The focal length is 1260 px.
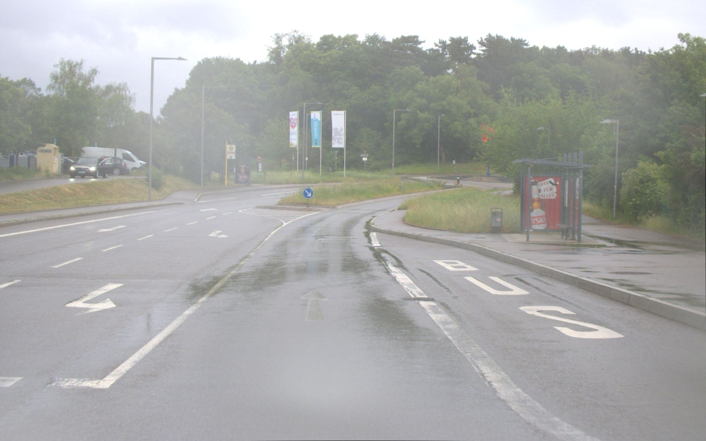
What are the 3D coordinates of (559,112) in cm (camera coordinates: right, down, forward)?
(1291, -635, 7771)

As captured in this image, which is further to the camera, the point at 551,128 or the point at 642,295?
the point at 551,128

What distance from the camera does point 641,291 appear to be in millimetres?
17587

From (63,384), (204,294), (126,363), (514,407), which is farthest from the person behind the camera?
(204,294)

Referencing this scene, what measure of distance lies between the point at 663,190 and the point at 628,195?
22.5ft

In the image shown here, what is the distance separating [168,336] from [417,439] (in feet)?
16.6

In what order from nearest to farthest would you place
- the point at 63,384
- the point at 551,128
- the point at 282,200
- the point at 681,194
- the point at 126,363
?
the point at 63,384 → the point at 126,363 → the point at 681,194 → the point at 282,200 → the point at 551,128

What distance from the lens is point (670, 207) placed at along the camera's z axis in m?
49.1

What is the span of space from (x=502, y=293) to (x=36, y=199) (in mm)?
33496

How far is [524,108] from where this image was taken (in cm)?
7947

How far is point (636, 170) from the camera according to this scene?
52931mm

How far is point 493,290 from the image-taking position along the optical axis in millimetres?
18073

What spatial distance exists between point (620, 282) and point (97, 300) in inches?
310

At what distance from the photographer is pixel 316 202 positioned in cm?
7037

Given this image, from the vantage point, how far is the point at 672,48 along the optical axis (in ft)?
195

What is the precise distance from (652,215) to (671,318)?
37.2 meters

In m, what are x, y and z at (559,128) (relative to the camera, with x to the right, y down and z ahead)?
(13.07, -5.44, 78.82)

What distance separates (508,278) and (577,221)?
704 inches

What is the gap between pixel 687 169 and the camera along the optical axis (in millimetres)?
45020

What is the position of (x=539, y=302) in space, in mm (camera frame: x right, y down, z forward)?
(2410, 1099, 16071)

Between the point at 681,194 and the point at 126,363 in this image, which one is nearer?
the point at 126,363

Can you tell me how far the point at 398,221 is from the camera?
45.5 meters

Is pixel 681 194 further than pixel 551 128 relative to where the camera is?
No
